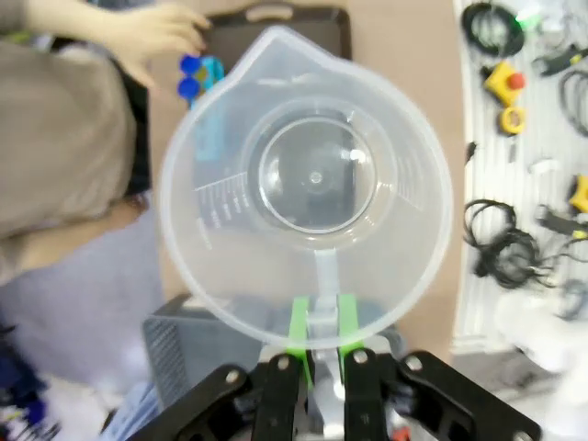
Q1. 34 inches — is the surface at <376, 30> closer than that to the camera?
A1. Yes

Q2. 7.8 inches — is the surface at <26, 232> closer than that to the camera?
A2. No

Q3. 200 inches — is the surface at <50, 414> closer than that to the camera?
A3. Yes

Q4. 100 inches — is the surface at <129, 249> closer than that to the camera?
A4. Yes

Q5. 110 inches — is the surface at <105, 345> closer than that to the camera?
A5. Yes

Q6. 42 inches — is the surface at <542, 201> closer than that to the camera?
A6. Yes

